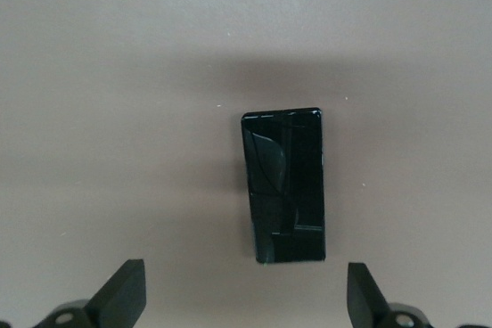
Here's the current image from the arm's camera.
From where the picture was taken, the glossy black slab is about 31 centimetres away.
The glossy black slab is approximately 7 centimetres in width.
